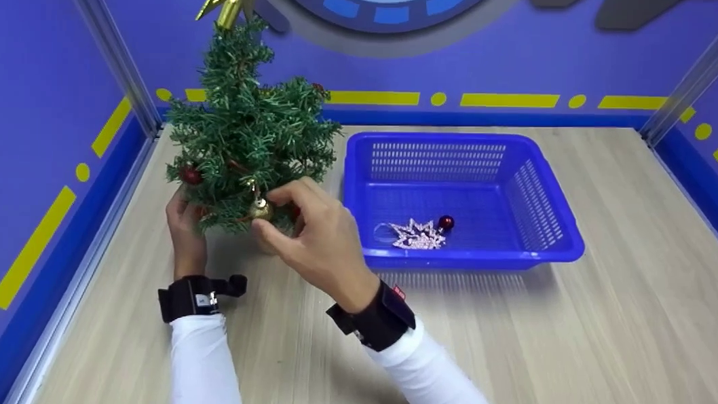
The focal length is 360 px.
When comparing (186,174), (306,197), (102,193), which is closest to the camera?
(306,197)

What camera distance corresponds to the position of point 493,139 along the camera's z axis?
2.266ft

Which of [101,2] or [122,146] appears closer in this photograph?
[101,2]

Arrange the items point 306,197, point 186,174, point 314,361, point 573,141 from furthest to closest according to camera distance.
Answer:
point 573,141 → point 314,361 → point 186,174 → point 306,197

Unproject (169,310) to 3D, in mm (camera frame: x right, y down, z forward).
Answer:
(-256, 148, 473)

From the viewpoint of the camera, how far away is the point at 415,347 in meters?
0.387

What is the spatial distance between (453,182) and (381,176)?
0.488ft

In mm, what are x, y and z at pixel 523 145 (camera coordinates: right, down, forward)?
(303, -104, 682)

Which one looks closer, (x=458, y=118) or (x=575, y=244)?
(x=575, y=244)

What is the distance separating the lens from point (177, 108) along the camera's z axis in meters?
0.426

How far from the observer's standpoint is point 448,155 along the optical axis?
0.704 meters

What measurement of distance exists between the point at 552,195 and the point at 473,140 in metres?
0.169

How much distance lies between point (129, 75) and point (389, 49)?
1.832 ft

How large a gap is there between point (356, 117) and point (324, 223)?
53.6cm

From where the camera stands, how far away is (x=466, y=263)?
62.4cm

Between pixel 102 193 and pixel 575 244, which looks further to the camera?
pixel 102 193

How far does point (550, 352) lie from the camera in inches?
21.42

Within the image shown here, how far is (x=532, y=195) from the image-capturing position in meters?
0.660

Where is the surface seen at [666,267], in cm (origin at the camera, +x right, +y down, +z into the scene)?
(52.3, 11.2, 64.2)

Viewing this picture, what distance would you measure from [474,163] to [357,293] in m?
0.446

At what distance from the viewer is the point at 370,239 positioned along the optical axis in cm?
64.4

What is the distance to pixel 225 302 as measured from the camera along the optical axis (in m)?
0.564

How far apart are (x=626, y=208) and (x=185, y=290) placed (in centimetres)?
80.3
